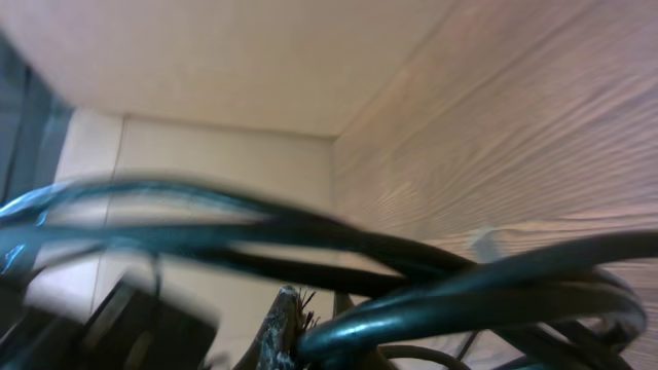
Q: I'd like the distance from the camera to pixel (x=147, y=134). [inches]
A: About 41.8in
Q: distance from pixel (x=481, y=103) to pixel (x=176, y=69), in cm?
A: About 63.8cm
